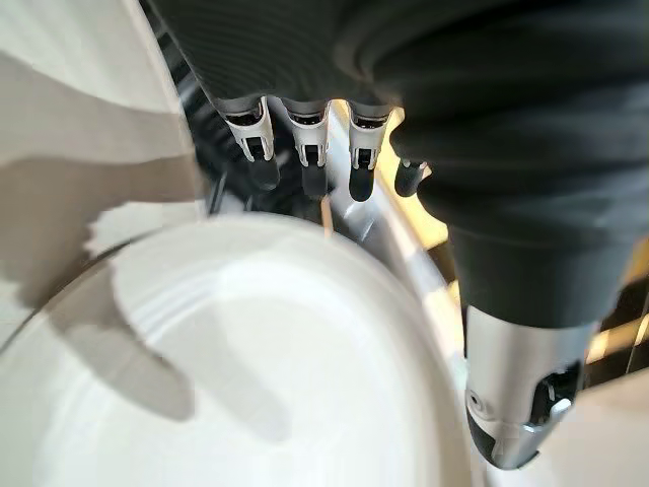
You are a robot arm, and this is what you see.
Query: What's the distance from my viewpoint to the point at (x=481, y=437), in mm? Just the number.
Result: 86
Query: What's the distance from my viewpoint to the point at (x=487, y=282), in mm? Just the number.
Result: 63
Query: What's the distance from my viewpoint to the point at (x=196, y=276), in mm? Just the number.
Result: 192
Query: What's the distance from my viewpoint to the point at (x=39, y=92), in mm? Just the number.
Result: 160
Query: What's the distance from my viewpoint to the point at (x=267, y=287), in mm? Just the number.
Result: 198
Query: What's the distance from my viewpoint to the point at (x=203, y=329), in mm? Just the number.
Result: 193
